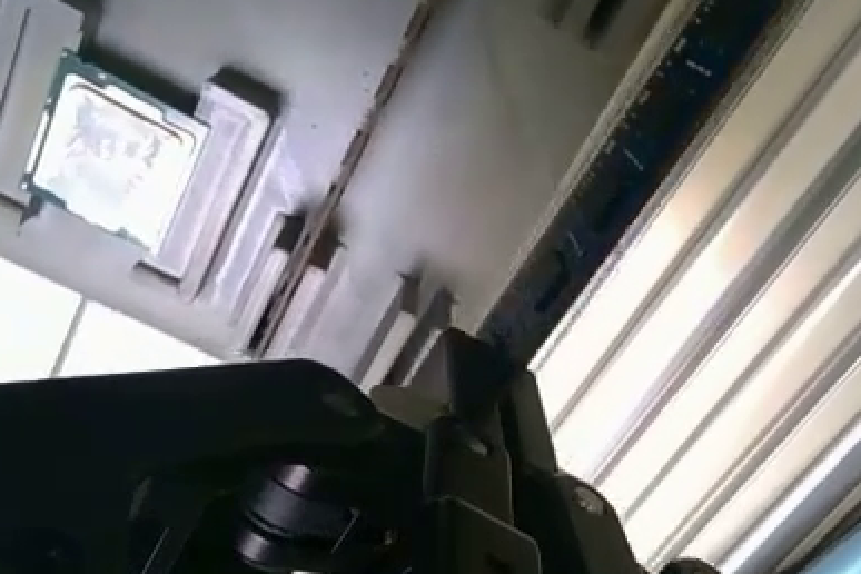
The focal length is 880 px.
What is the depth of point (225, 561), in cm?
10.7
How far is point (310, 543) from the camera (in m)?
0.109
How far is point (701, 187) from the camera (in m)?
0.239
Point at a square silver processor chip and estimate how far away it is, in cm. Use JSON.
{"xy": [114, 152], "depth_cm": 21.6}
